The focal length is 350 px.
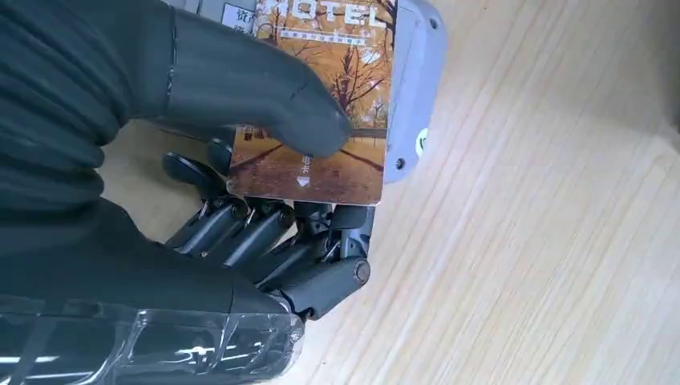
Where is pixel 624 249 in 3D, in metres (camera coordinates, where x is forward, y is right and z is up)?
(0.247, 0.204, -0.039)

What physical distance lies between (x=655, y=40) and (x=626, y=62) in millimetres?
30

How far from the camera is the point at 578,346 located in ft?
0.797

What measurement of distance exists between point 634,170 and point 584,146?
2.10 inches

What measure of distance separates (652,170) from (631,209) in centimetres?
3.3

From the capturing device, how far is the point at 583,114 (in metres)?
0.220

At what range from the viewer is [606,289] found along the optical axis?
24.5 cm

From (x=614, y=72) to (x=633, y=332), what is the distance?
19.2 centimetres

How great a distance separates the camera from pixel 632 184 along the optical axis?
242 mm

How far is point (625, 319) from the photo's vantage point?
0.255 meters

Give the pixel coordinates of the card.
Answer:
[362,104]

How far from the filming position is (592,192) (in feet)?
0.755

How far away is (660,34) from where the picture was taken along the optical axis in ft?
0.770

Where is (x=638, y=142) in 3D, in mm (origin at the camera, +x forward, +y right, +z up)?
(240, 208, 37)

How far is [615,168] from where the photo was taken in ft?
0.771
